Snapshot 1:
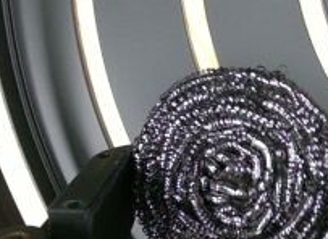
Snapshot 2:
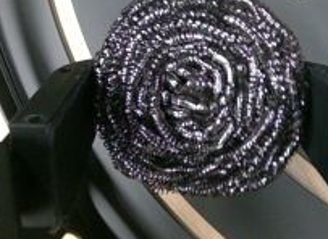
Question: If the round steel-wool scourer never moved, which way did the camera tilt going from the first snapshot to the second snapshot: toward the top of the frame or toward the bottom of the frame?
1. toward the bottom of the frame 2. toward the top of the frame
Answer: 1.

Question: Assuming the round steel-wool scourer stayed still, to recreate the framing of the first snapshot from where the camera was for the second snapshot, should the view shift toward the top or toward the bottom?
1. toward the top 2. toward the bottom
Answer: 1.

